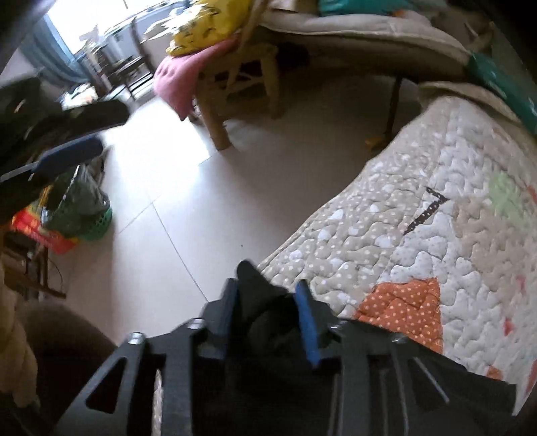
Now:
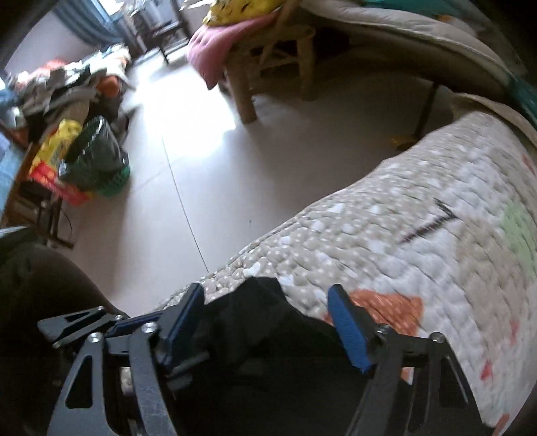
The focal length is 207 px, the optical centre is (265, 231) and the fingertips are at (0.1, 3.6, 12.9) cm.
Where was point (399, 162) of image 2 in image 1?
[383, 161]
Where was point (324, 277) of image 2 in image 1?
[343, 281]
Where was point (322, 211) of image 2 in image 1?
[323, 220]
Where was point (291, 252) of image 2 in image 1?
[305, 264]
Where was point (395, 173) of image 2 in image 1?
[383, 171]
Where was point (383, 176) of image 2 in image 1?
[371, 176]
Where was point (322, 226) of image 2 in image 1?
[328, 234]
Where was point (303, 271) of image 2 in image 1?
[322, 279]
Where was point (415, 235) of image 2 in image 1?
[416, 223]
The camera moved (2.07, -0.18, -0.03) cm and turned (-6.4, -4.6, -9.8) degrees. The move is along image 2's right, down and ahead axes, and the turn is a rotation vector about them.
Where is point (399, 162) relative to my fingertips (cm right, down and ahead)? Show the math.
Same point in image 1: (383, 161)
Lens distortion: too large to triangulate
Estimated depth ~ 18.3 cm
Right of the camera ~ 14.8 cm
Down from the camera ~ -7.5 cm
Offset = (right, down, depth) - fingertips = (14.8, -7.5, 18.3) - (0.1, 3.6, 12.9) = (14.7, -11.1, 5.4) cm
Would the fingertips close on that exact spot? no
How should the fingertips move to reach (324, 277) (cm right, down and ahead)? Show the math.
Same point in image 1: (343, 281)
Lens distortion: too large to triangulate
Estimated depth ~ 13.7 cm
Right of the camera ~ 4.1 cm
Down from the camera ~ 3.2 cm
Offset = (right, down, depth) - fingertips = (4.1, 3.2, 13.7) - (0.1, 3.6, 12.9) = (4.0, -0.4, 0.8) cm
Would the fingertips close on that exact spot? maybe
